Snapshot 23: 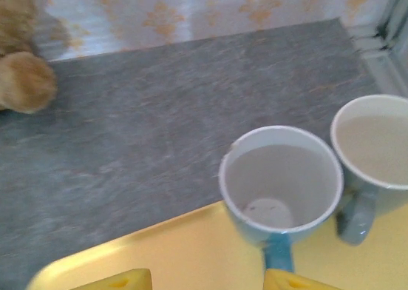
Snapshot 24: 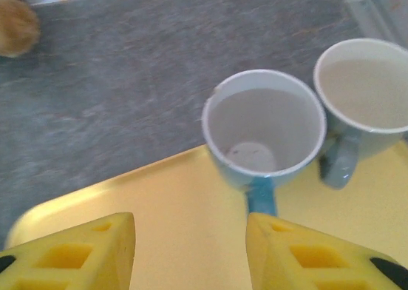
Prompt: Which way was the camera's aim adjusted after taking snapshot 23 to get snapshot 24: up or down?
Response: down

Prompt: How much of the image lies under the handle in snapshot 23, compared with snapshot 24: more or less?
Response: less

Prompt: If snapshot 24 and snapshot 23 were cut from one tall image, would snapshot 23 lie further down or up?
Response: up

